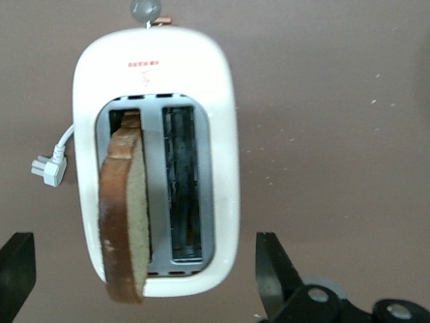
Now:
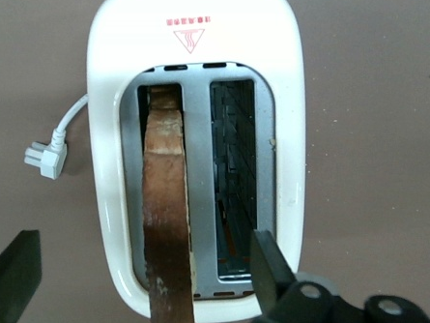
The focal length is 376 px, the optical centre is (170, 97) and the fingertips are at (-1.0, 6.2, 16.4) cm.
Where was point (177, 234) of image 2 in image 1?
[119, 210]
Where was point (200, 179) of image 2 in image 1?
[156, 181]
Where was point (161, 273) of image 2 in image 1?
[108, 236]
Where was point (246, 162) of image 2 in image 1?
[193, 170]
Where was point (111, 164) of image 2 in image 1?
[90, 170]
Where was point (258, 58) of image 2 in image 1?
[195, 90]
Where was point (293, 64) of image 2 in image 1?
[223, 94]
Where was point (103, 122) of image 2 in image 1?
[83, 137]
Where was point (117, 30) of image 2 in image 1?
[93, 70]
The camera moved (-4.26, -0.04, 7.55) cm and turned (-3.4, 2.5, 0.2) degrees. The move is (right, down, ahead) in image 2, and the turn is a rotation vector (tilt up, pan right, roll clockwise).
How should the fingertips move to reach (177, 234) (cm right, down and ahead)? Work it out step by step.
Same point in image 1: (119, 210)
Lens distortion: small
With the camera's turn undone = (119, 210) rotated by (3.4, -2.5, -0.2) degrees = (103, 187)
Shift in x = 103 − 177 = -74 px
Pixels from centre = 103 − 170 = -67 px
Depth = (focal length × move right − pixels from centre × move ahead) ÷ shift = (376 × (-4.26) − (-67) × 7.55) ÷ (-74) = (-1601.76 − (-505.85)) ÷ (-74) = -1095.91 ÷ (-74) = 14.8 cm
Right of the camera = (x − centre x) × depth ÷ focal length = (177 − 170) × 14.8 ÷ 376 = 0.3 cm
Down from the camera = (y − centre y) × depth ÷ focal length = (234 − 97) × 14.8 ÷ 376 = 5.4 cm
From the fingertips = (right, down, depth) − fingertips = (0.3, 5.4, 14.8) − (-1.0, 6.2, 16.4) = (1.3, -0.8, -1.6) cm
Between the fingers? yes
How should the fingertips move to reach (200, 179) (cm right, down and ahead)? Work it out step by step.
Same point in image 1: (156, 181)
Lens distortion: small
With the camera's turn undone = (156, 181) rotated by (3.4, -2.5, -0.2) degrees = (140, 158)
Shift in x = 140 − 200 = -60 px
Pixels from centre = 140 − 170 = -30 px
Depth = (focal length × move right − pixels from centre × move ahead) ÷ shift = (376 × (-4.26) − (-30) × 7.55) ÷ (-60) = (-1601.76 − (-226.5)) ÷ (-60) = -1375.26 ÷ (-60) = 22.9 cm
Right of the camera = (x − centre x) × depth ÷ focal length = (200 − 170) × 22.9 ÷ 376 = 1.8 cm
Down from the camera = (y − centre y) × depth ÷ focal length = (179 − 97) × 22.9 ÷ 376 = 5.0 cm
From the fingertips = (right, down, depth) − fingertips = (1.8, 5.0, 22.9) − (-1.0, 6.2, 16.4) = (2.8, -1.2, 6.5) cm
Between the fingers? no
